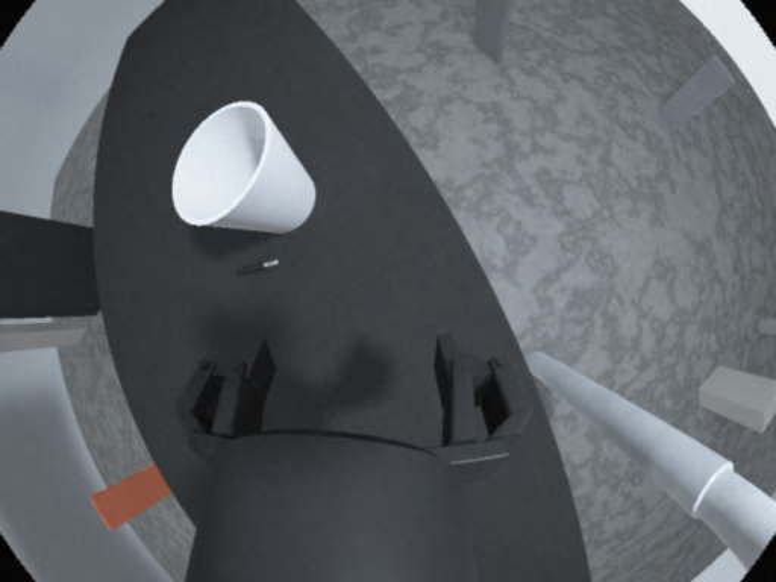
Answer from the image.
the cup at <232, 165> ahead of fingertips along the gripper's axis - 13.3 cm
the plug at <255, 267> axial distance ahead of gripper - 12.2 cm
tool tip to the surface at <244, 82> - 34.9 cm
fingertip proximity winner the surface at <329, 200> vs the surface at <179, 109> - The surface at <329, 200>
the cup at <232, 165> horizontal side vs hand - Left
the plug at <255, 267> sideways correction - Left: 9.7 cm
